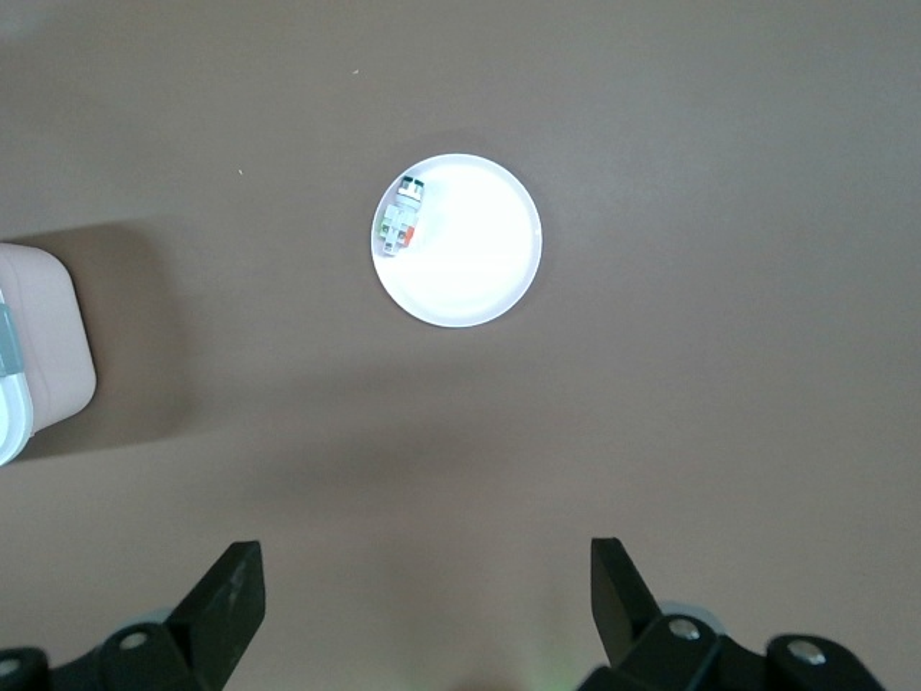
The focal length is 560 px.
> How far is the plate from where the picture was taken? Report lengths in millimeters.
617 mm
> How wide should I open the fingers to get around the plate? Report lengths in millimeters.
184 mm
